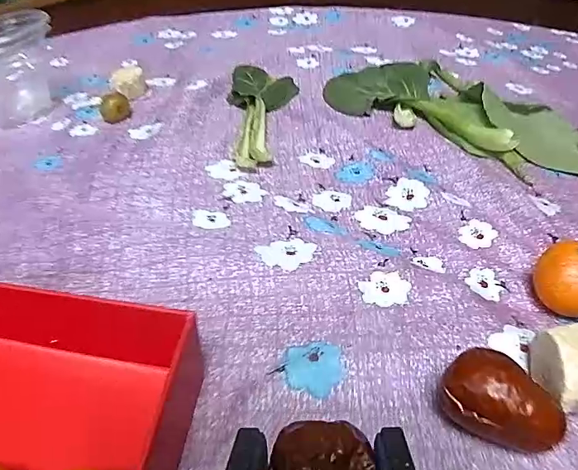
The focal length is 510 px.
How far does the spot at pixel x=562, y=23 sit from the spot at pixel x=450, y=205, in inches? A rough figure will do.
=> Straight line: 53 in.
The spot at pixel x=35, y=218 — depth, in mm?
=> The spot at pixel x=35, y=218 sits about 269 mm away.
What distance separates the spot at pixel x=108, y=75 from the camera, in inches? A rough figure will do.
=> Estimated at 18 in.
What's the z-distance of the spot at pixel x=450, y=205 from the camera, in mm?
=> It's 262 mm away.
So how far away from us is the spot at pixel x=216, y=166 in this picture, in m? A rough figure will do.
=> About 0.30 m from the camera.
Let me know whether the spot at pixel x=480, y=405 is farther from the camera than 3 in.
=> yes
